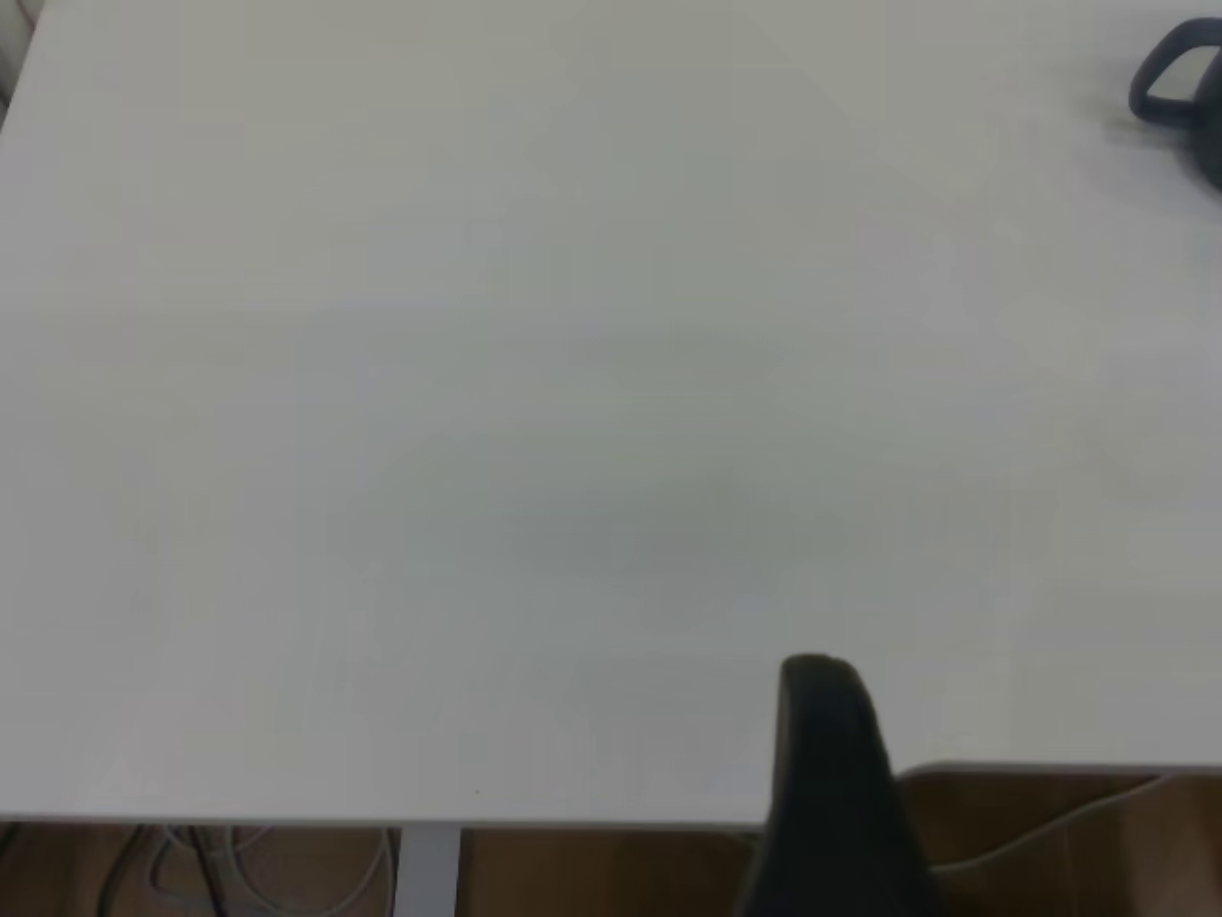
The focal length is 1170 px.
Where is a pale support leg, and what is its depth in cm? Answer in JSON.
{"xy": [434, 887], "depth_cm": 122.2}
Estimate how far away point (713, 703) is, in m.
0.47
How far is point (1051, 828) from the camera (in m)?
1.26
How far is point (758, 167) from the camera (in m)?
0.58
